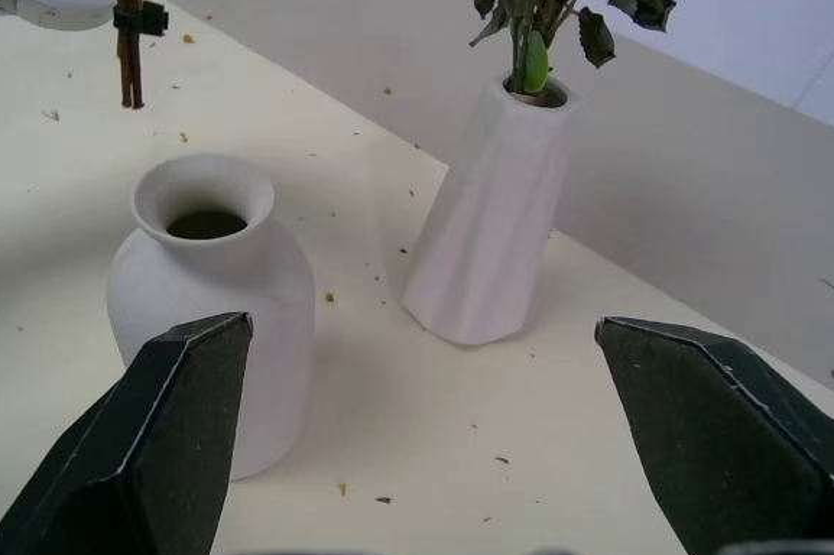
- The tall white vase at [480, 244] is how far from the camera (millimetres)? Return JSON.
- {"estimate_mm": 298}
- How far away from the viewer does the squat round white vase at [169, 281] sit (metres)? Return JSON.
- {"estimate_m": 0.187}
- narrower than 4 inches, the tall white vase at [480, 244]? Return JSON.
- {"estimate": true}
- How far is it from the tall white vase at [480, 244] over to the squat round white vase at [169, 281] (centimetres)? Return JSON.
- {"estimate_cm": 16.5}
